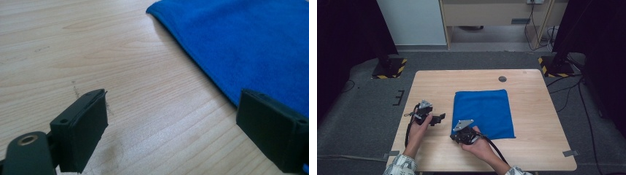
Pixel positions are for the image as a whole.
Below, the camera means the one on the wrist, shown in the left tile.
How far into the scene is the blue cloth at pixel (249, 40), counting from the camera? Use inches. I'd say 8.2 in.
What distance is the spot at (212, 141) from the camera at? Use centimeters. 13.2 cm from the camera.
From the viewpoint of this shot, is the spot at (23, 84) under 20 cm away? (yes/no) yes
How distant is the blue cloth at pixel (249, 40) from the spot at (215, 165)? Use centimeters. Just about 16.9 cm.
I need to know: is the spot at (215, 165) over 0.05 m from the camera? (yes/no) yes
